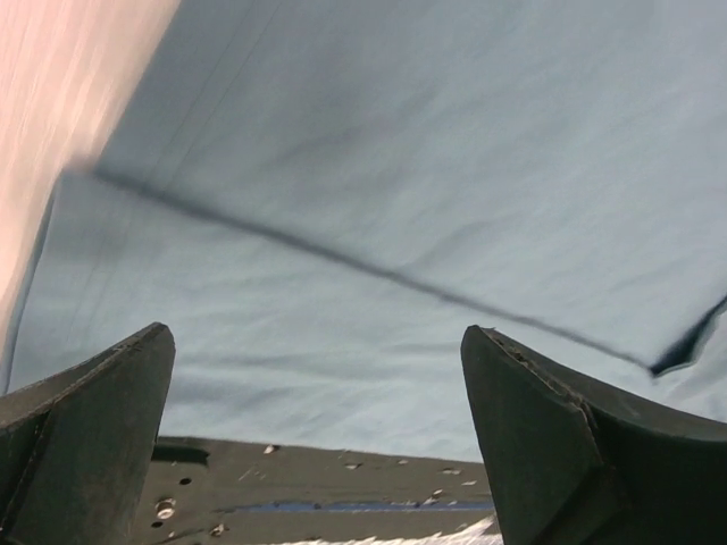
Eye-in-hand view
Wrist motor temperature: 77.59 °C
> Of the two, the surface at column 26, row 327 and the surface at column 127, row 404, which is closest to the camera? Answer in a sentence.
In this photo, of the surface at column 26, row 327 and the surface at column 127, row 404, the one closer to the camera is the surface at column 127, row 404.
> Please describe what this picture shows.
The picture shows a folded grey-blue fabric lying on a surface, with two dark gripper fingers in the foreground and a dark strip with holes and small metallic parts along the bottom.
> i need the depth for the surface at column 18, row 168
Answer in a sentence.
Seen from the camera, the surface at column 18, row 168 lies at a depth of 14.2 cm.
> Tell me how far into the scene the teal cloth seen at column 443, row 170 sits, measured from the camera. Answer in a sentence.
The teal cloth seen at column 443, row 170 has a depth from the camera of 20.1 cm.
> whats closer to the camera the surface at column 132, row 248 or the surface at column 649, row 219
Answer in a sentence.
Of the surface at column 132, row 248 and the surface at column 649, row 219, the camera is closer to the surface at column 132, row 248.
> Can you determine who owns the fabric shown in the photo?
The photo does not show who owns the fabric, so I cannot tell.
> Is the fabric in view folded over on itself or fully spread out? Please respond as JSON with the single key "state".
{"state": "folded"}
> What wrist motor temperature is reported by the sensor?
77.59 °C
